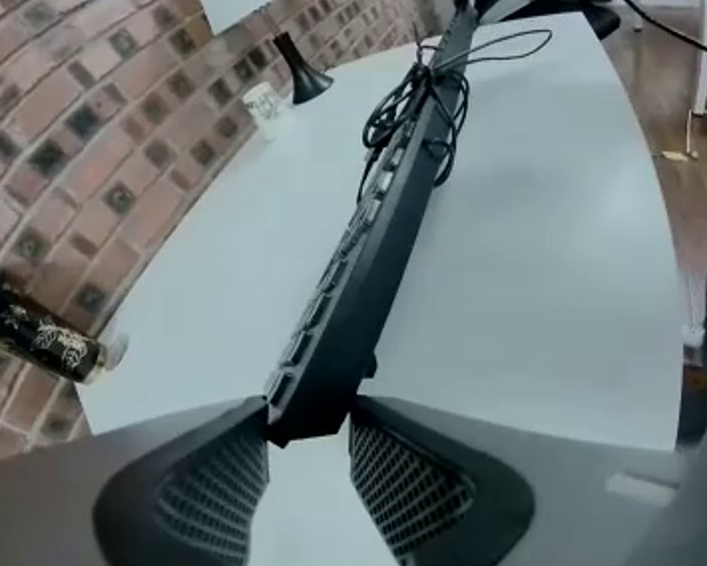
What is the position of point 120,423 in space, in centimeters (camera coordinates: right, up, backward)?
(-25.0, -16.5, -26.1)

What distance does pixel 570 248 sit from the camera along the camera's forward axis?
183 mm

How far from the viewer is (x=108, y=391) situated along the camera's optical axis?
298 millimetres

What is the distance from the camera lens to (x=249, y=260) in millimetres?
321

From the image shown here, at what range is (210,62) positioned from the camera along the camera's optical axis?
445mm

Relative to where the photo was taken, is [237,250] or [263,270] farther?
[237,250]

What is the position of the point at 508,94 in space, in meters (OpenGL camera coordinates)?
(0.183, 0.206, -0.292)

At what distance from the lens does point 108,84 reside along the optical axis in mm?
313

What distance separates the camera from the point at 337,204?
0.31 metres

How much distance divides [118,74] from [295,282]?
45.5cm

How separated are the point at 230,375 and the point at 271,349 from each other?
0.05 m

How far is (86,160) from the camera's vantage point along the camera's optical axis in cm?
31.9

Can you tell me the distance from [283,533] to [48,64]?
613mm

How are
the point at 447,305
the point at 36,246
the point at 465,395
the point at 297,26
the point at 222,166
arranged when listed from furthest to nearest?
the point at 297,26 > the point at 222,166 > the point at 36,246 > the point at 447,305 > the point at 465,395

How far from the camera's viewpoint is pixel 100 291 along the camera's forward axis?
374 millimetres

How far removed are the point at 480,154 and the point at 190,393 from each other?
351 millimetres

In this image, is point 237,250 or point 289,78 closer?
point 237,250

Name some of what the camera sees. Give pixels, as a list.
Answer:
- keyboard (377,248)
